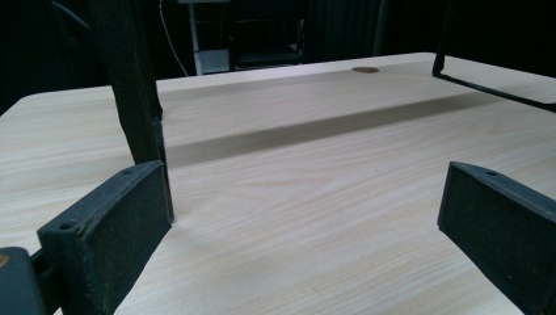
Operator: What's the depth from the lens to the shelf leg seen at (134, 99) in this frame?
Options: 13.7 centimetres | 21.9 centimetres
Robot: 13.7 centimetres
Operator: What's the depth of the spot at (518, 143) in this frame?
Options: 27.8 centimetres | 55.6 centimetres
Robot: 27.8 centimetres
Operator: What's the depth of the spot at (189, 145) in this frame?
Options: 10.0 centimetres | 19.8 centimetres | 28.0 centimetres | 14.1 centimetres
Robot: 28.0 centimetres
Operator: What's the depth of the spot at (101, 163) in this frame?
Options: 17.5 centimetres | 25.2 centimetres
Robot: 25.2 centimetres
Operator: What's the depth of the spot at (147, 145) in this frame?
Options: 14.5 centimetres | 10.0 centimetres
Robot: 14.5 centimetres
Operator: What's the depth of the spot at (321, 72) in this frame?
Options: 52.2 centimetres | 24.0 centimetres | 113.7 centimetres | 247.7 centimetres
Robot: 52.2 centimetres
